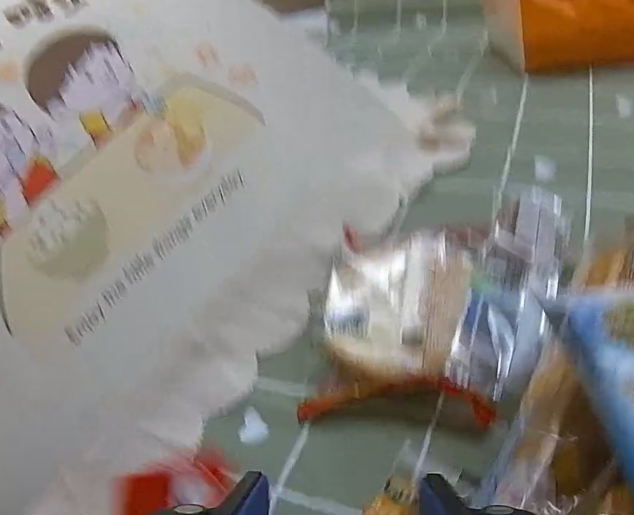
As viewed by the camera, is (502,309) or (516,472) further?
(502,309)

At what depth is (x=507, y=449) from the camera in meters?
0.158

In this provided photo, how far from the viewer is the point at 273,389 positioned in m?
0.236

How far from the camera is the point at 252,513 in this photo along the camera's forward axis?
0.319 feet

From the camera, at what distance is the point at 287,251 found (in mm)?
284

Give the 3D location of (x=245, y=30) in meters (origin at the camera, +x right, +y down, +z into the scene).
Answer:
(-0.041, -0.133, 0.295)

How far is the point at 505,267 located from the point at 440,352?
0.053 metres

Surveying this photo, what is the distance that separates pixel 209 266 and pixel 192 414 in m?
0.072

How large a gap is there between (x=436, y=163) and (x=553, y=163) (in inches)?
2.81

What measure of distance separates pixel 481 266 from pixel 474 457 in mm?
84

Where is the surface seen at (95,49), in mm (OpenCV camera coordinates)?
(-113, -112, 253)

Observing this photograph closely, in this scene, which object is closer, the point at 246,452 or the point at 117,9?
the point at 246,452

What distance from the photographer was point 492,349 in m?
0.200

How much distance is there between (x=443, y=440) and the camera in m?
0.194

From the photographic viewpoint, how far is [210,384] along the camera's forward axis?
0.803ft

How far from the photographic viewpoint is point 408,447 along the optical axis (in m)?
0.197

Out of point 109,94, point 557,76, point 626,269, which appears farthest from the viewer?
point 557,76
